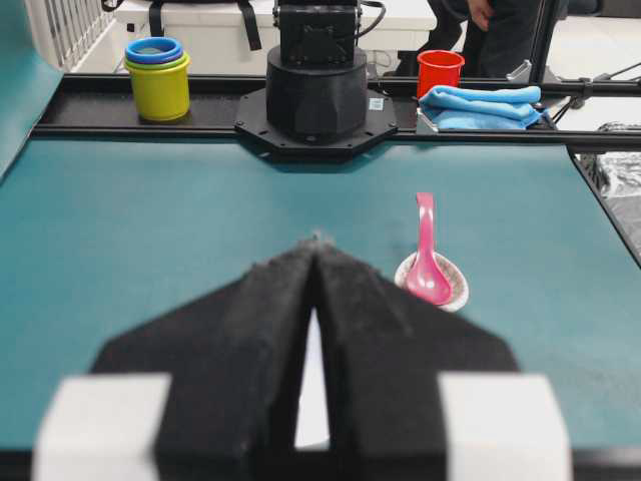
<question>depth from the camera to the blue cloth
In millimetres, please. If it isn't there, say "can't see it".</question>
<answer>814</answer>
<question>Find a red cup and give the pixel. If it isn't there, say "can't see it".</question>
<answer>x=440, y=70</answer>
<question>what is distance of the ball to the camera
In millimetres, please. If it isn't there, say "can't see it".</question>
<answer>can't see it</answer>
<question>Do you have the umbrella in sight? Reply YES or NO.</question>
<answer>NO</answer>
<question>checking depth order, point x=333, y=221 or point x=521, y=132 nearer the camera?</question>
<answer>point x=333, y=221</answer>
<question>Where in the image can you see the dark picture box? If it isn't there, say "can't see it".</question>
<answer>can't see it</answer>
